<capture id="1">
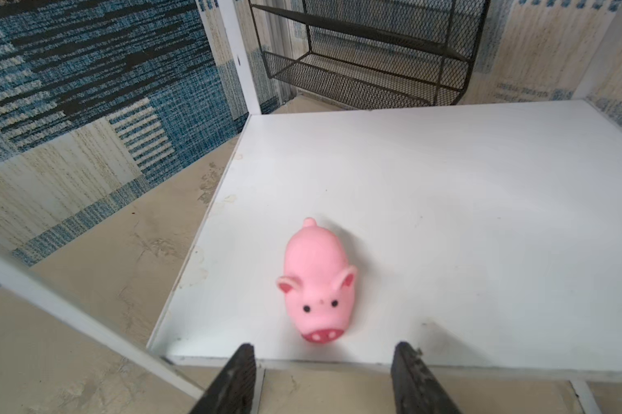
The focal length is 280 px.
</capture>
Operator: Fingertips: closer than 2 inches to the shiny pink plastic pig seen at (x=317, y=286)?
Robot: Yes
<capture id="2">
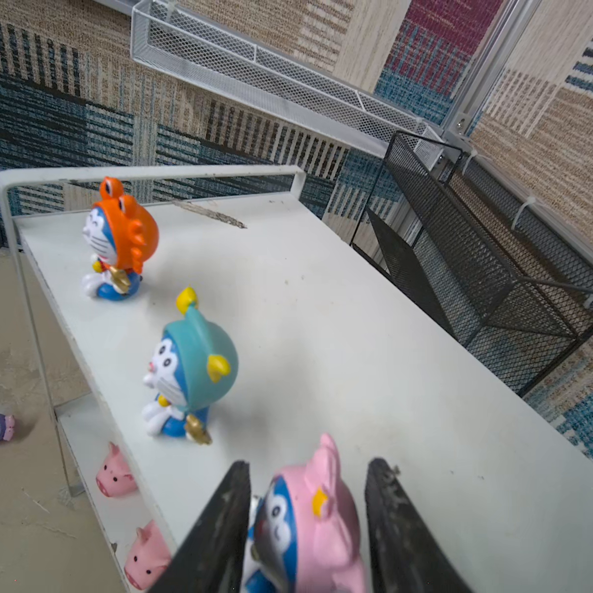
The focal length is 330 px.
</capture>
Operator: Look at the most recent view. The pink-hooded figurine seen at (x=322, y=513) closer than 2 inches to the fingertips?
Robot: Yes
